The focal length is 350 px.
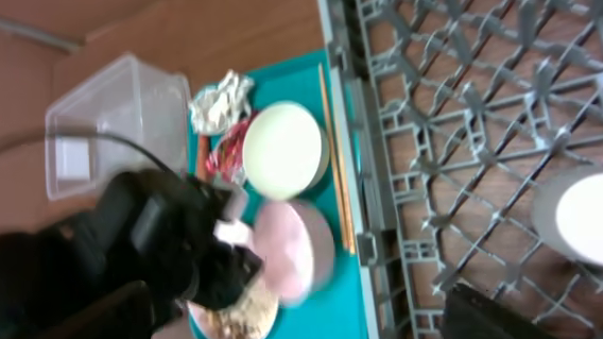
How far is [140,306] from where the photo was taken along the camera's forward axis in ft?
0.286

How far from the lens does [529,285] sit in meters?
0.312

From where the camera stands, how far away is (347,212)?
41.9cm

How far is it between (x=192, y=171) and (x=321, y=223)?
0.263m

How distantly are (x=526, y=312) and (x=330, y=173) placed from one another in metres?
0.245

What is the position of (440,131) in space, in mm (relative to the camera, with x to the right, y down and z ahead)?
(144, -40, 361)

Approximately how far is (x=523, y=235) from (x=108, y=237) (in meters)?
0.353

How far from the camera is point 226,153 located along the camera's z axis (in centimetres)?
51.0

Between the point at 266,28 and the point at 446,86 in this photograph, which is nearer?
the point at 446,86

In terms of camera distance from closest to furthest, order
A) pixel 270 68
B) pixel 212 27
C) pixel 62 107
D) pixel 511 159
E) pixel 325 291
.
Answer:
pixel 511 159 < pixel 325 291 < pixel 270 68 < pixel 212 27 < pixel 62 107

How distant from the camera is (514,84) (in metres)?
0.332

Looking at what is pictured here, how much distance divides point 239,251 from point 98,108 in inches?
21.15

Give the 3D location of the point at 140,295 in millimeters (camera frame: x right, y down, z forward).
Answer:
(-42, 33, 88)

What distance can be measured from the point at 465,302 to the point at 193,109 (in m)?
0.494

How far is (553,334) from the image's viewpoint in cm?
30.2

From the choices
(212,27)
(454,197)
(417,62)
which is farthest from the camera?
(212,27)

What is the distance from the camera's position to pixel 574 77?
1.008 ft

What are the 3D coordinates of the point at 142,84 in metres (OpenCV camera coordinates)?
(-0.244, -0.130, 0.524)

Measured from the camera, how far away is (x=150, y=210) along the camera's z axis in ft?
0.811

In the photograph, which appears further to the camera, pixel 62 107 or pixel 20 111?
pixel 20 111

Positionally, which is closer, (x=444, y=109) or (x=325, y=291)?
(x=444, y=109)

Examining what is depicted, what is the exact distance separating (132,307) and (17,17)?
3.352 ft

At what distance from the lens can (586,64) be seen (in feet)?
0.985
